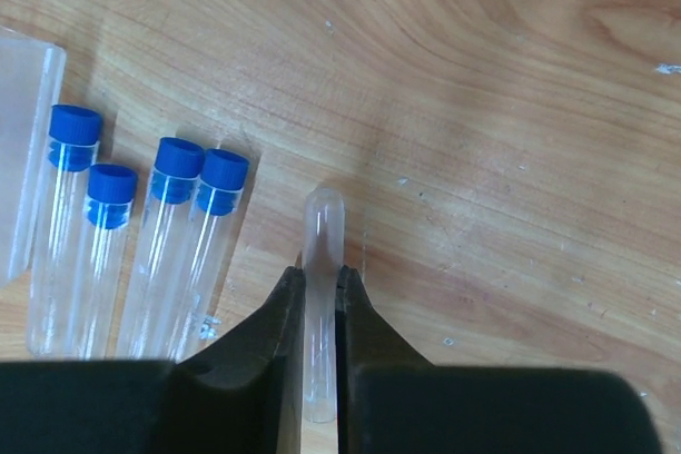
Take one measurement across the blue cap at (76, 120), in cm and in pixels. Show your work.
Real span ≈ 1.1 cm
Edges: (73, 143), (78, 107)
Apparent span = √((78 − 73)² + (143 − 107)²) = 36 px
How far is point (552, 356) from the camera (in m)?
0.158
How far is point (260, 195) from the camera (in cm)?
14.7
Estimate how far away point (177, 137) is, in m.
0.143
